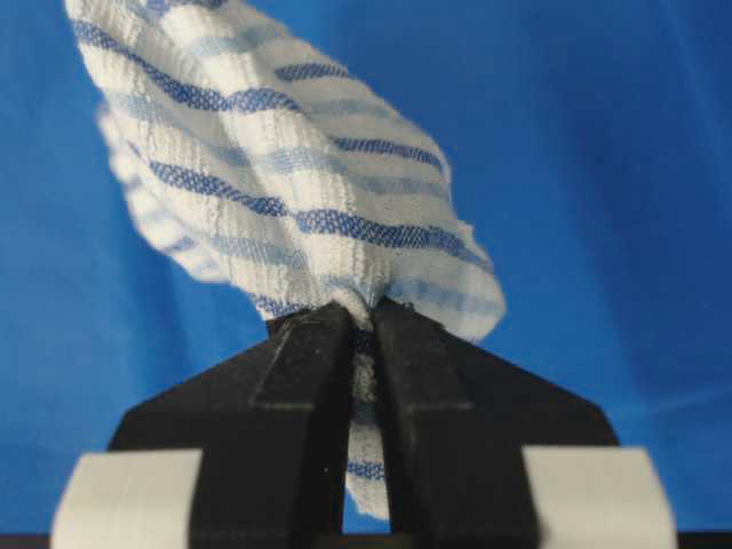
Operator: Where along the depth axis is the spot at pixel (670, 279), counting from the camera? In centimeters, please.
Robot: The spot at pixel (670, 279) sits about 34.9cm away.
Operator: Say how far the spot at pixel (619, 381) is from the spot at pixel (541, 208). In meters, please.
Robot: Roughly 0.088m.
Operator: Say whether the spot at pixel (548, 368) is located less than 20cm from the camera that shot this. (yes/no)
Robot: No
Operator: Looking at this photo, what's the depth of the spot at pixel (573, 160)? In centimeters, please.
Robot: 35.9cm or so.
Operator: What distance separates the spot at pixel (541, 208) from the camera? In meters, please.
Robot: It's 0.356m away.
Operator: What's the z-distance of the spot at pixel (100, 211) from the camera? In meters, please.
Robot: About 0.364m.
